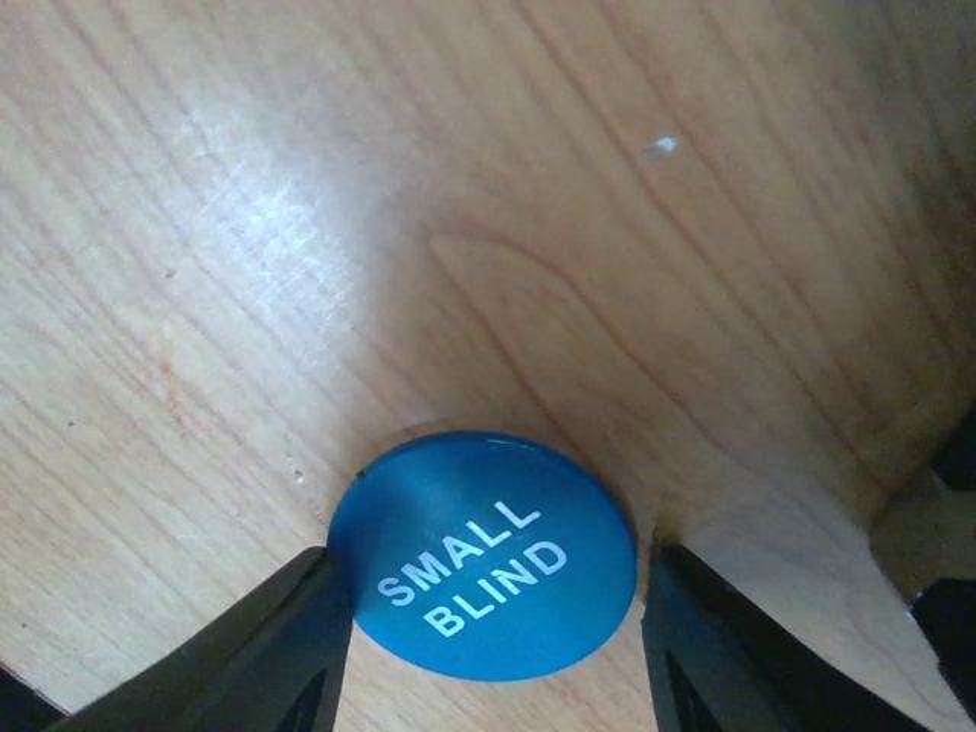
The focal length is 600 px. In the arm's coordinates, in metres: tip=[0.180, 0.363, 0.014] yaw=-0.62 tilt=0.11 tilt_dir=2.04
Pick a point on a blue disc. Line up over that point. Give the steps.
Blue disc: pixel (485, 555)
Going straight down, the gripper lands at: (495, 576)
Error right in the picture ≈ -0.002 m
Error up in the picture ≈ 0.006 m
Picture right, in the arm's axes = (cos(yaw), sin(yaw)) = (cos(-0.62), sin(-0.62)) = (0.814, -0.581)
Picture up, in the arm's axes = (-sin(yaw), cos(yaw)) = (0.581, 0.814)
Move = error right × picture right + error up × picture up = -0.002 × (0.814, -0.581) + 0.006 × (0.581, 0.814) = (0.002, 0.006) m
Goal = tip + move = (0.180, 0.363) + (0.002, 0.006) = (0.182, 0.369) m
Distance to move = √(0.002² + 0.006²) = 0.006 m
Lined up before moving (within 0.02 m)? 0.006 < 0.02, so yes
